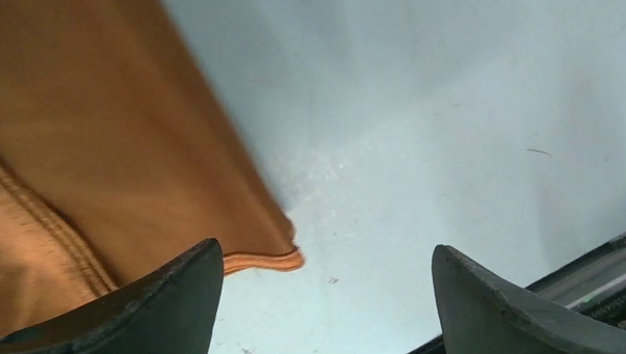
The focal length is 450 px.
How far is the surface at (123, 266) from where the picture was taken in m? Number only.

0.189

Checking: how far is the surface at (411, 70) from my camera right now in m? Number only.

0.187

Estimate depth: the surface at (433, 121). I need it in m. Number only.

0.198

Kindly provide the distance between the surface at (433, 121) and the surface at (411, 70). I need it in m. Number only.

0.026

